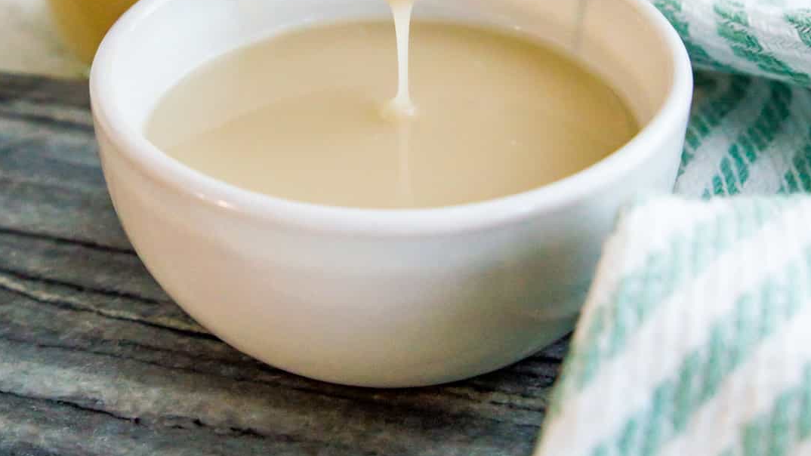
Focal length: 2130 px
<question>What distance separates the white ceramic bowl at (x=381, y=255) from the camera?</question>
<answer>Along the camera's viewing axis, the white ceramic bowl at (x=381, y=255) is 35.0cm out.</answer>
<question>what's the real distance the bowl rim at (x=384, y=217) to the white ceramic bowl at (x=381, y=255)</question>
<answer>The distance from the bowl rim at (x=384, y=217) to the white ceramic bowl at (x=381, y=255) is 0.6cm.</answer>
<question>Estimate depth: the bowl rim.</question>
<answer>The bowl rim sits 34.9cm from the camera.</answer>
